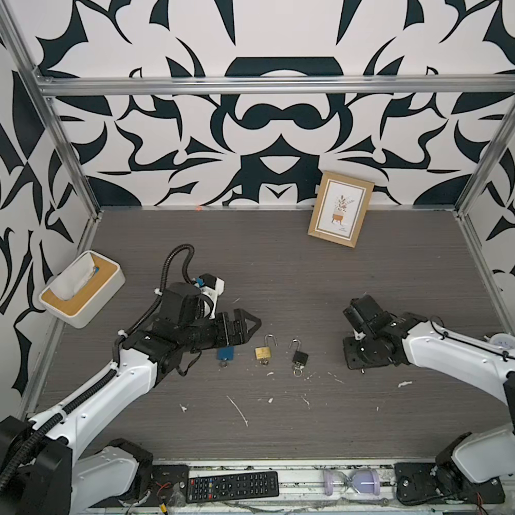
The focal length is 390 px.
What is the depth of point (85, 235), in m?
1.234
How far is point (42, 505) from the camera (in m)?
0.402
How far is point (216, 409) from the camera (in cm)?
85.2
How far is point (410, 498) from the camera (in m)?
0.740
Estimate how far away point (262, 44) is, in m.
0.901
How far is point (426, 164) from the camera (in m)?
1.166
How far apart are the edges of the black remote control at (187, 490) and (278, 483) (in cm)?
17.4
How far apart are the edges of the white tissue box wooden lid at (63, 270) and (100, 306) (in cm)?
13.8
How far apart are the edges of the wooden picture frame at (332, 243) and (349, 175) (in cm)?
20.0
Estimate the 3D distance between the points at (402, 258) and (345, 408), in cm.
47.6
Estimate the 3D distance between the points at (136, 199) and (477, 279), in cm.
105.6
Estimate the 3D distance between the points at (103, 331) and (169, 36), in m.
0.727
